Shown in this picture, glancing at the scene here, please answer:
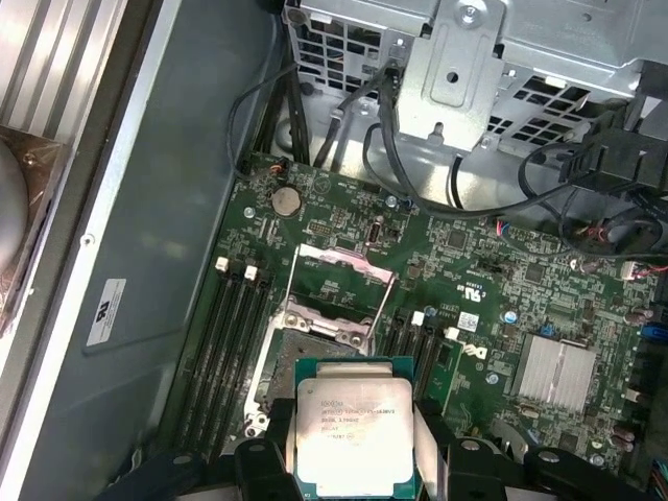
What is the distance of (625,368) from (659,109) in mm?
171

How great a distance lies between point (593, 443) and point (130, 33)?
0.351 meters

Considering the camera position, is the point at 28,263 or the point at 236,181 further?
the point at 28,263

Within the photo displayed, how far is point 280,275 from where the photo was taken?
292 mm

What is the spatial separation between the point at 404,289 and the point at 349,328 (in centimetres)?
4.8

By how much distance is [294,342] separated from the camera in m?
0.284

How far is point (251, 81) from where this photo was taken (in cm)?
27.6

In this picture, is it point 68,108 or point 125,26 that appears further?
point 68,108

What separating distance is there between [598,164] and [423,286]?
127mm

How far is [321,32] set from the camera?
9.48 inches

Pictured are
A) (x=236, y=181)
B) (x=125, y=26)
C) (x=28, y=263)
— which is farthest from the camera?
(x=28, y=263)

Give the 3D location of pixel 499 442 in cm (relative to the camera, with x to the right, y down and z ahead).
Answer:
(10.0, 11.1, 24.5)

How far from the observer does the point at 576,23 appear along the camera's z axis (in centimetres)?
21.6

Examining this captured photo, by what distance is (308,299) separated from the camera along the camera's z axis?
0.290 meters

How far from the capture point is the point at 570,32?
21.6 cm

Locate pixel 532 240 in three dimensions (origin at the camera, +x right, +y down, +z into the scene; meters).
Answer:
(0.141, -0.010, 0.290)

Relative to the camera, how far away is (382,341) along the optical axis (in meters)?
0.287
